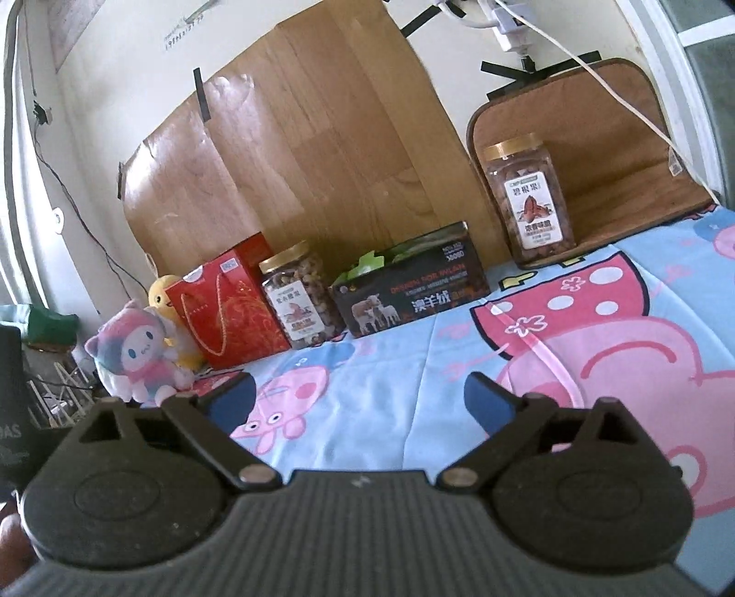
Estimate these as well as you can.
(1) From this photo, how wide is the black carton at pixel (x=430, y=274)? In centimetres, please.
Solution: I'd say 19.7 centimetres.
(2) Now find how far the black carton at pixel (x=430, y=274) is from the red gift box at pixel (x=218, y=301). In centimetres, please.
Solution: Estimated: 36.2 centimetres.
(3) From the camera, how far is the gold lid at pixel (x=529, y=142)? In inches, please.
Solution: Roughly 14.6 inches.
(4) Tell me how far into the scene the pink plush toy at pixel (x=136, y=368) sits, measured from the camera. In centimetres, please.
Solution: Close to 51.0 centimetres.
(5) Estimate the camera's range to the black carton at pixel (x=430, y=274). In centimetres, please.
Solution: Close to 41.9 centimetres.
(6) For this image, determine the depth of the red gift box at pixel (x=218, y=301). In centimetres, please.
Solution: Roughly 56.1 centimetres.
